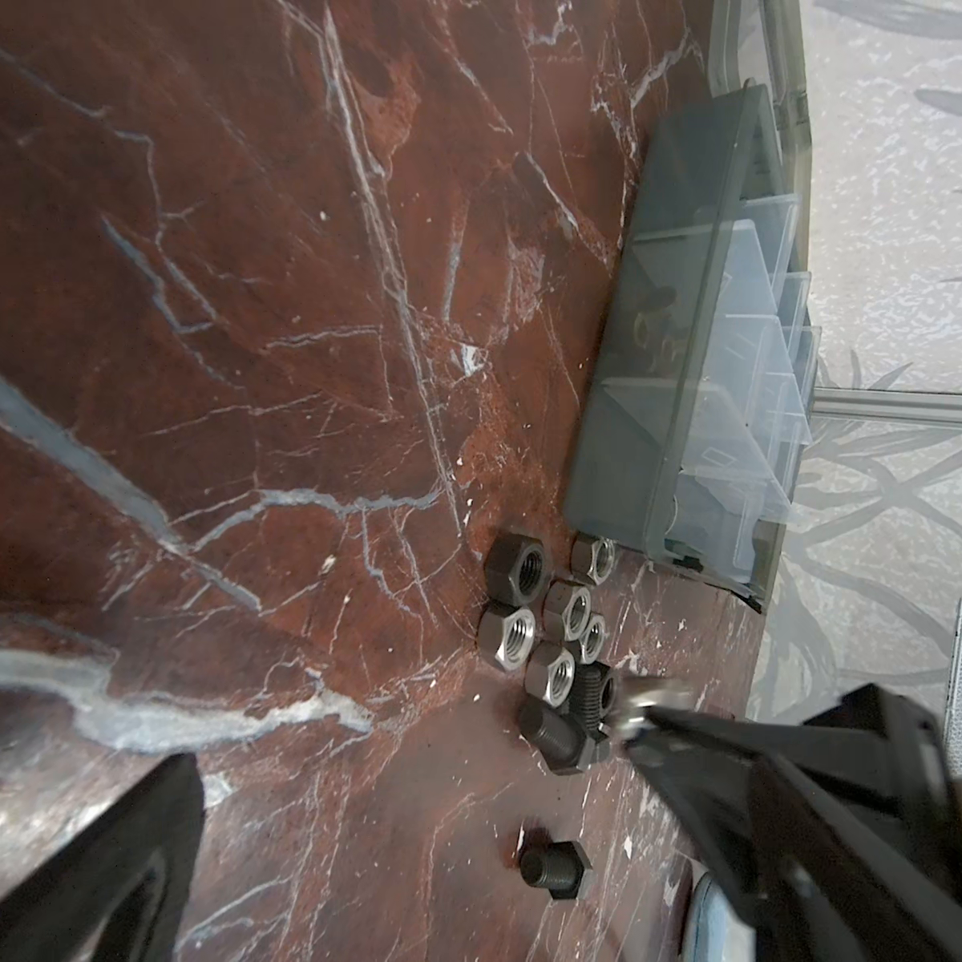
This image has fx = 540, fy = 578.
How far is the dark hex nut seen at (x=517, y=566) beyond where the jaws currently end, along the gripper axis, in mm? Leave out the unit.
106
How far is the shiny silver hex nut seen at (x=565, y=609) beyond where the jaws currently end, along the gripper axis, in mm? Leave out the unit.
131
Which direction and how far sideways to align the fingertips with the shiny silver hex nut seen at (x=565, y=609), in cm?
right: 4.1
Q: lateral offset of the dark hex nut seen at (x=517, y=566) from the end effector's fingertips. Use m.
right: 0.016
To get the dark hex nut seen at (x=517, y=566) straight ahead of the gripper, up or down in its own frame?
down
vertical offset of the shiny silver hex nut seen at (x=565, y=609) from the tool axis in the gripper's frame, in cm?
down: 7.0
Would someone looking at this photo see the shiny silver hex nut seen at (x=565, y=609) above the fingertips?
yes
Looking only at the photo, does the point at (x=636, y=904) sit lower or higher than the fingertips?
lower
